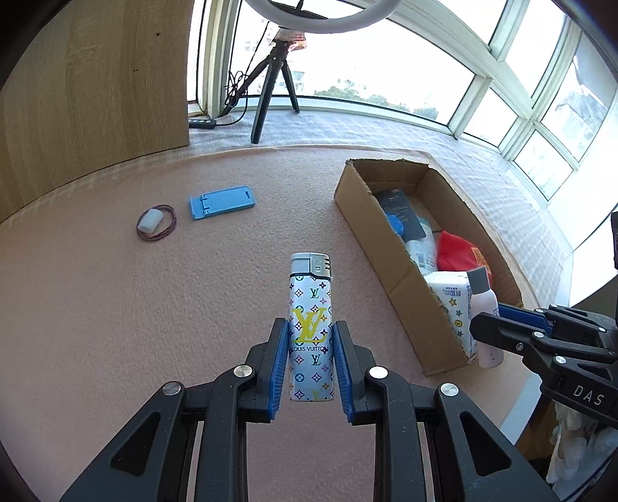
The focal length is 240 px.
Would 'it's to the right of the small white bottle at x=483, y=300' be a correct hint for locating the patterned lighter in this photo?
No

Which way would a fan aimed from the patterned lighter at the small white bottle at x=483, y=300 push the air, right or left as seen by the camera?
Right

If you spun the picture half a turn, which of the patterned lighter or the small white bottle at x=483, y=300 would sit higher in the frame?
The patterned lighter

